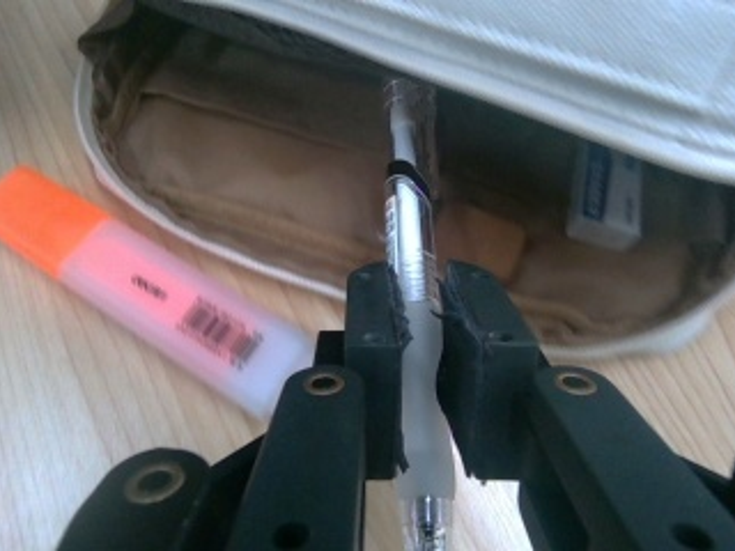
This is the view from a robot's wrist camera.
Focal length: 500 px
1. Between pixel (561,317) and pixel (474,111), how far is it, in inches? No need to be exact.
3 in.
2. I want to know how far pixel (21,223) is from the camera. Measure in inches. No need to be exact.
6 in.
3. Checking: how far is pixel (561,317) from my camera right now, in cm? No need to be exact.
14 cm.
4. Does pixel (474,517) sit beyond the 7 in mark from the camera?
No.
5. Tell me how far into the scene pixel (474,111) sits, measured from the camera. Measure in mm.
176 mm.
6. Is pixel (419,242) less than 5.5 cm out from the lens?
No.
